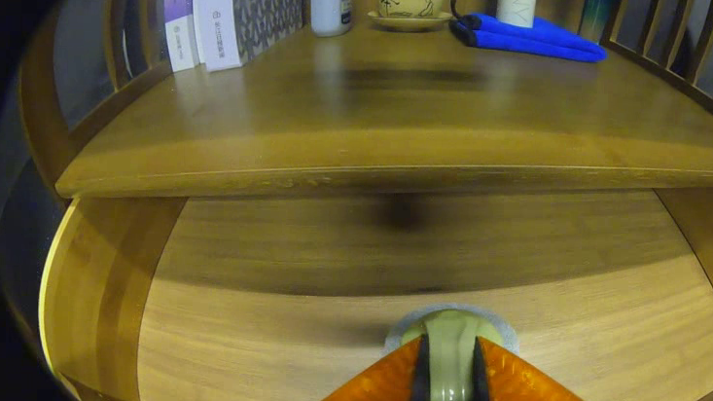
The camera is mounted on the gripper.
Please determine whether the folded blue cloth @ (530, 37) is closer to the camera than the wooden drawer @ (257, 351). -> no
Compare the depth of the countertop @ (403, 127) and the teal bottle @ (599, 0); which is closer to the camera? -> countertop
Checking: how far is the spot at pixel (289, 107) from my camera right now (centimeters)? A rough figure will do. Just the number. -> 15
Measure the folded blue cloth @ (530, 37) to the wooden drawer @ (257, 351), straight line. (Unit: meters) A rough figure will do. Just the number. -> 0.34
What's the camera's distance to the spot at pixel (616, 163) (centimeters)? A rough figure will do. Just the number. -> 10
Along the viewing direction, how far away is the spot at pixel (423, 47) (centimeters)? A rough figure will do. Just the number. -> 22
